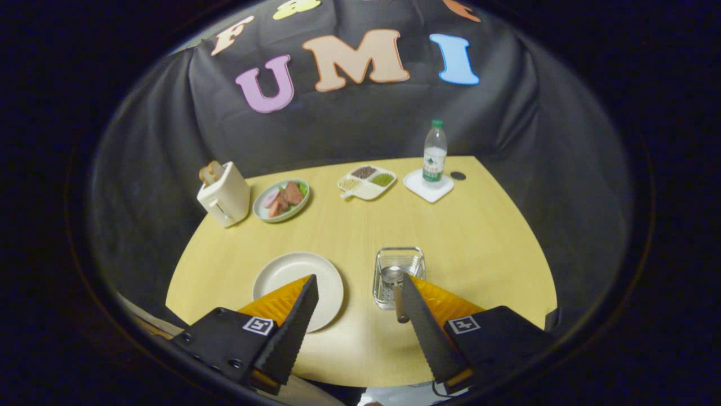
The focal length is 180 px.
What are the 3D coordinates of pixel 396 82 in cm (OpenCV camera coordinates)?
(11.4, -52.6, 50.4)

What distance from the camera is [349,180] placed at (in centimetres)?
61.9

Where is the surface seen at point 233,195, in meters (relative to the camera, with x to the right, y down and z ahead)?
(-0.418, -0.053, 0.482)

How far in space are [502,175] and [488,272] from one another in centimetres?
62.1

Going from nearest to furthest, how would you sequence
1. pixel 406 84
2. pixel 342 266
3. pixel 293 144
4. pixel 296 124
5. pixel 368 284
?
pixel 368 284, pixel 342 266, pixel 406 84, pixel 296 124, pixel 293 144

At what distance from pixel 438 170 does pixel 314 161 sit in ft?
1.802

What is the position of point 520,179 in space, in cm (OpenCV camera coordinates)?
(73.3, -16.7, 63.0)

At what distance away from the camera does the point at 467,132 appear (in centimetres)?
62.2

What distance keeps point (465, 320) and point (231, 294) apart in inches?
19.72

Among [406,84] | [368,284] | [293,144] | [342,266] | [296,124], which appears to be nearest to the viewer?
[368,284]

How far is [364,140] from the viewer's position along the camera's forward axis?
71.0 cm

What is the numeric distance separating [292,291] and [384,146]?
74.0 cm

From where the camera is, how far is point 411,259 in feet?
1.033

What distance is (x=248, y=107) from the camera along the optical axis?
54.3 centimetres

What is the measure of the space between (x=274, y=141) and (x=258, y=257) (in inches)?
22.69

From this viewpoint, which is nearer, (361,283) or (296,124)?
(361,283)

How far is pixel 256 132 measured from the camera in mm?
646

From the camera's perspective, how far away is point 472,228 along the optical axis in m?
0.414

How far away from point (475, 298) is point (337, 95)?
0.806m

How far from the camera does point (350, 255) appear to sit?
405 millimetres

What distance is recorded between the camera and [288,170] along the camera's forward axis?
0.821m

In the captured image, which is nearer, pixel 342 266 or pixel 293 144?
pixel 342 266

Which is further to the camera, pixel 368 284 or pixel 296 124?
pixel 296 124
